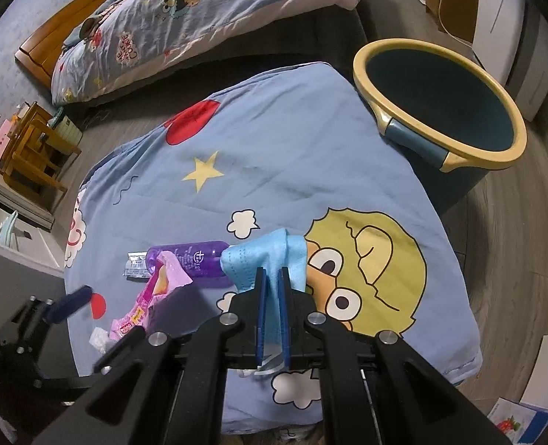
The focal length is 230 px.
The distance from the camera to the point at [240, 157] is 0.242 m.
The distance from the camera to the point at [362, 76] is 0.208 m.
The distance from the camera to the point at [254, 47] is 0.458 m.
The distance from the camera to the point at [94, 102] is 0.903 m.
